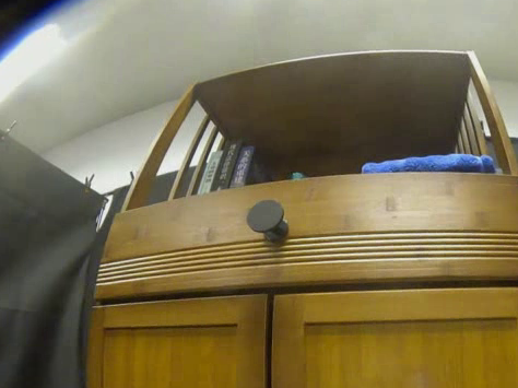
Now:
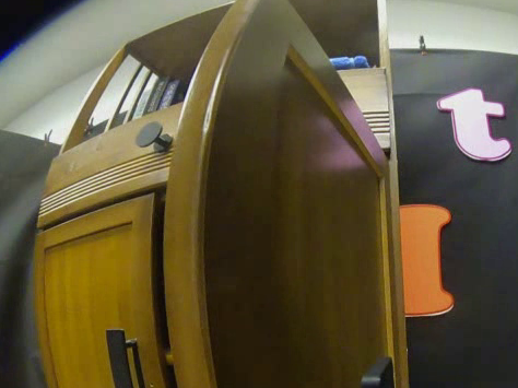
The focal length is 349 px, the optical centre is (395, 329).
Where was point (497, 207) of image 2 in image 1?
out of view
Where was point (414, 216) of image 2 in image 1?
hidden
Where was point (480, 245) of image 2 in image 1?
out of view
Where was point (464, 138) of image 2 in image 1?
out of view
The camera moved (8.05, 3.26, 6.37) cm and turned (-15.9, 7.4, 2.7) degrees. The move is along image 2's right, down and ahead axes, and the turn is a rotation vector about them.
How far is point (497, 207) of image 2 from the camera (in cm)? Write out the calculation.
Match in image 1: out of view, so can't triangulate
Depth by eye ≈ 89.6 cm
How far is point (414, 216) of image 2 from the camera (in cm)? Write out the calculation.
Match in image 1: hidden, so can't triangulate
Depth by eye ≈ 87.9 cm
